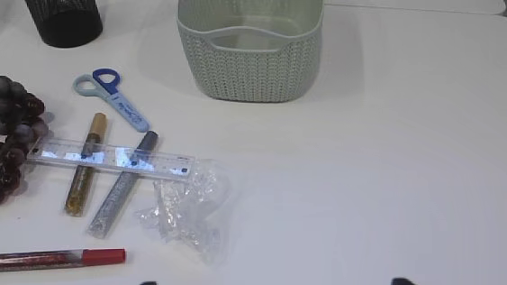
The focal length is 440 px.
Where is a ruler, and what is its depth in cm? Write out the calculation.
Position in the image: (50, 151)
Edges: (32, 148), (191, 168)
Apparent size = sqrt((191 - 32)**2 + (168 - 148)**2) = 160 px
True size ~ 15.8 cm
Depth = focal length * true size / apparent size = 440 * 15.8 / 160 = 43.5 cm
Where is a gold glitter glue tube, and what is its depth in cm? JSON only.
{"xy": [80, 187], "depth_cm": 41.9}
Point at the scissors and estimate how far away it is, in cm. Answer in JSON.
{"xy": [106, 90], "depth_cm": 51.4}
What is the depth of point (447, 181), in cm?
45.4
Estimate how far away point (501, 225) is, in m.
0.42
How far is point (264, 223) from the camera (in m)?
0.41
